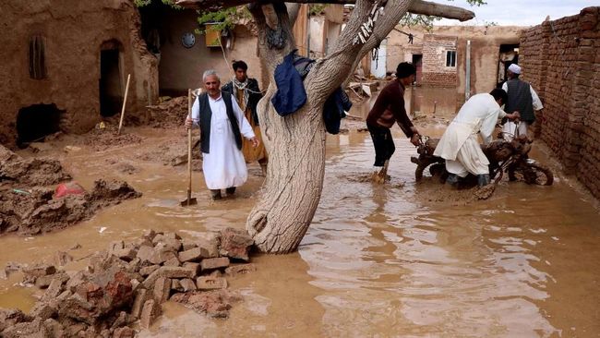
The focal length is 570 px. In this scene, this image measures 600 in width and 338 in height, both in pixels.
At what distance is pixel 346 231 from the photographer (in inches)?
235

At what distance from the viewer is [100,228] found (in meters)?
6.02

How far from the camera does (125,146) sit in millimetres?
11031

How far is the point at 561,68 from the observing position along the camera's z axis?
9.98m

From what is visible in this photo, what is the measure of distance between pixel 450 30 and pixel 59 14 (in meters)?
20.7

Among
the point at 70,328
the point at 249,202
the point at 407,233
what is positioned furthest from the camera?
the point at 249,202

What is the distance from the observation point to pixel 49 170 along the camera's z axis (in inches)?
322

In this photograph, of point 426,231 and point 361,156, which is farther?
point 361,156

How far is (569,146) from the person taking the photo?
8.55 meters

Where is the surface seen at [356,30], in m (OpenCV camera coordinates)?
(0.49, -1.20, 4.95)

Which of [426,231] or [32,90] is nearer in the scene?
[426,231]

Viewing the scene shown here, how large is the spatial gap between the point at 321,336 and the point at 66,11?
9698mm

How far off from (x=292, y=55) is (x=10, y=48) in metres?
6.94

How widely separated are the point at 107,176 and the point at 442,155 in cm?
493

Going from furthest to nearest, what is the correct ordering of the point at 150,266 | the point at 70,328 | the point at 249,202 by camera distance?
the point at 249,202, the point at 150,266, the point at 70,328

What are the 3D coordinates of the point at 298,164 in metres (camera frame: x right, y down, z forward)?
(-0.01, -0.04, 5.18)

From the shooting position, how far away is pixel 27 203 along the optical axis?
6.36 meters

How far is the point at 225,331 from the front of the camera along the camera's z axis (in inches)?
149

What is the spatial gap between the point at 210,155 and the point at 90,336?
11.9ft

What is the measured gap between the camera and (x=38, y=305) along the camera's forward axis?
399cm

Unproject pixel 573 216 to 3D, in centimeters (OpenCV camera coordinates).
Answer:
(311, 54, 648)

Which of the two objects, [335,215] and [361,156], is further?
[361,156]

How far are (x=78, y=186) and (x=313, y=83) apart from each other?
3.73 m
